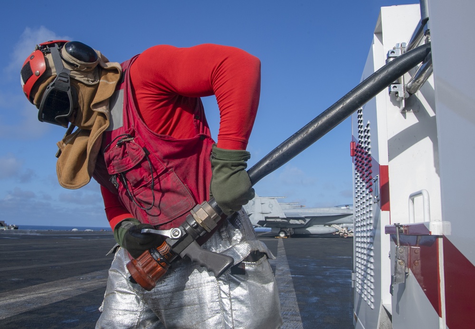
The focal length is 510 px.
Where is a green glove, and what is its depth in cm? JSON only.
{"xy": [230, 179], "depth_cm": 131.2}
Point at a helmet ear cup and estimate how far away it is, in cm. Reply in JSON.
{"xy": [80, 52], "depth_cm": 141.6}
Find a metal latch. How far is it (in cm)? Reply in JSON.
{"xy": [404, 260], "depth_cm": 136.2}
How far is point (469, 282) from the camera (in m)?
1.039
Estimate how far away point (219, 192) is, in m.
1.311
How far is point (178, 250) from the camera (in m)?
1.370
